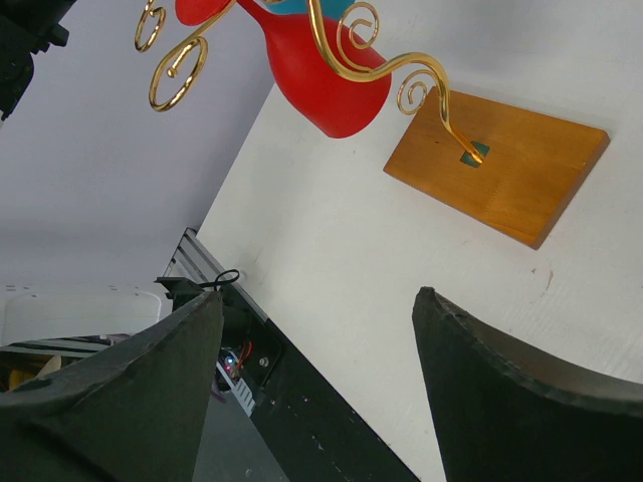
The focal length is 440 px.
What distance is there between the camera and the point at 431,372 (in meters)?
0.125

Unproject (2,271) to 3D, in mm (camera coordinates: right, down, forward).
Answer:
(-553, 53, 745)

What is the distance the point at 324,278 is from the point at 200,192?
0.406m

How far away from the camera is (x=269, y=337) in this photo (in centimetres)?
62.5

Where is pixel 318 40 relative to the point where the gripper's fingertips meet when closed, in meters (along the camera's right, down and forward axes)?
(-0.001, -0.160, 0.156)

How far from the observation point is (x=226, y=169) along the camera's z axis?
88.3 centimetres

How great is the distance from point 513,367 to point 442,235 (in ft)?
1.377

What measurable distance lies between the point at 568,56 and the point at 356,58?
259 mm

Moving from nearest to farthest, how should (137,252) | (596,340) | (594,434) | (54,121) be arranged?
(594,434) < (596,340) < (54,121) < (137,252)

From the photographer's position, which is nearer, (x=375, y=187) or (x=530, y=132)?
(x=530, y=132)

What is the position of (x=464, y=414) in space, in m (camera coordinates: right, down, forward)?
(0.032, 0.039, 0.097)

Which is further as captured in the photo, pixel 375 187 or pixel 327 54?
pixel 375 187

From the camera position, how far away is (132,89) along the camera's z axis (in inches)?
28.45

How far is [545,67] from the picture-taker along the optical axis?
0.459 m

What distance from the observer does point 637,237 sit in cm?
35.9

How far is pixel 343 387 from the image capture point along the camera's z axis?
51.9 centimetres

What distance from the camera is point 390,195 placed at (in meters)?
0.554

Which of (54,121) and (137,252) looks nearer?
(54,121)

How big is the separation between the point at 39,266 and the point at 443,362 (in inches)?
33.66

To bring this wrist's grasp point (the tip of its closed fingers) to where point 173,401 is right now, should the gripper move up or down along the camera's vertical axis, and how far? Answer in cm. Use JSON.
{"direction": "down", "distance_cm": 1.7}

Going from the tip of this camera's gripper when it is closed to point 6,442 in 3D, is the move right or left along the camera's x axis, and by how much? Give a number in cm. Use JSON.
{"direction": "left", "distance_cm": 3.5}

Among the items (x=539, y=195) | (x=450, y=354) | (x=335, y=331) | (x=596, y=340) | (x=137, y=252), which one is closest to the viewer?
(x=450, y=354)

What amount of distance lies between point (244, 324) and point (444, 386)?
0.564 metres

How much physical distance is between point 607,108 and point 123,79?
68.1 cm

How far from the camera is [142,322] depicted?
22.84 inches

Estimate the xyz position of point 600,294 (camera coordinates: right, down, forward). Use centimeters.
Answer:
(23.7, 4.6, 36.6)

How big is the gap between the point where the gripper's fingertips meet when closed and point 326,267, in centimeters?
44.7
